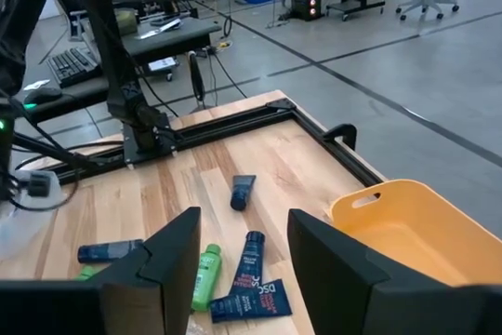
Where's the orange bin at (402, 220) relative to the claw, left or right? Right.
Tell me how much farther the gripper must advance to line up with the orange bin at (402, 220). 11.9 inches.
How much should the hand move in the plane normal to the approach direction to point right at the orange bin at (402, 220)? Right by 10.6 inches and down by 6.9 inches.
